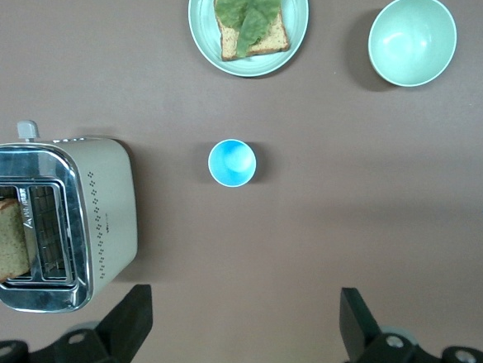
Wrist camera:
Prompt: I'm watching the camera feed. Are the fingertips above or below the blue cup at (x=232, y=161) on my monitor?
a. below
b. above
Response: a

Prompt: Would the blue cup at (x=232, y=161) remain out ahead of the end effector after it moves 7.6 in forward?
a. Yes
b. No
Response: a

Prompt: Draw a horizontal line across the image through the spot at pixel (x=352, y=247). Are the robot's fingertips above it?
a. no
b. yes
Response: a

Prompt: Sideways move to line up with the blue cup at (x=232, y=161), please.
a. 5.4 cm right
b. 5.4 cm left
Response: b

